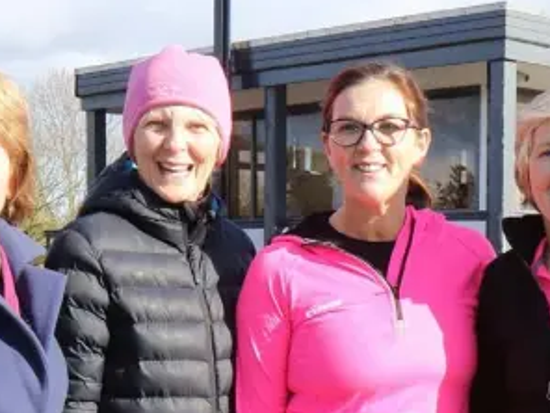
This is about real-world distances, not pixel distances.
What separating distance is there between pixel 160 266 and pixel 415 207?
0.80m

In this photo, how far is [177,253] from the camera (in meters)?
3.01

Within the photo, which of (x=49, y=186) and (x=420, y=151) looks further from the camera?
(x=49, y=186)

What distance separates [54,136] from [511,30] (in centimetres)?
878

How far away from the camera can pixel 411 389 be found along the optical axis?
281 cm

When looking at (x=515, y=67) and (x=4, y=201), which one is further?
(x=515, y=67)

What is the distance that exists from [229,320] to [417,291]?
534mm

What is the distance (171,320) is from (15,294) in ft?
1.33

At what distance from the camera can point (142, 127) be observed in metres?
3.11

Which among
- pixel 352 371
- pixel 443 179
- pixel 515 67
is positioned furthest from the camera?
pixel 443 179

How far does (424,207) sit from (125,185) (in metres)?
0.90

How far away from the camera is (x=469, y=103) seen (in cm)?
1347

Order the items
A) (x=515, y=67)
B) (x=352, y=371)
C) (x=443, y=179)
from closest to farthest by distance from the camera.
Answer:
(x=352, y=371), (x=515, y=67), (x=443, y=179)

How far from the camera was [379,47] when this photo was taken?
12.6m

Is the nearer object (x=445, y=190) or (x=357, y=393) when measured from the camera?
(x=357, y=393)

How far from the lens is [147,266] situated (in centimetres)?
292

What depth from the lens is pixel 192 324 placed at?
291cm

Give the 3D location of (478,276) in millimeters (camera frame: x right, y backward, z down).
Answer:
(591, -3071, 203)

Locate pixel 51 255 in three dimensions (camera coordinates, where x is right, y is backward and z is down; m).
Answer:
(-0.59, -2.92, 0.13)

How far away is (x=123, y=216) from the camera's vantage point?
300cm

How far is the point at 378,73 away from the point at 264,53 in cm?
1105

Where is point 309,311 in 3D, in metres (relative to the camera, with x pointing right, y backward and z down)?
(0.09, -2.87, 0.28)

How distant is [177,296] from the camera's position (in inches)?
115
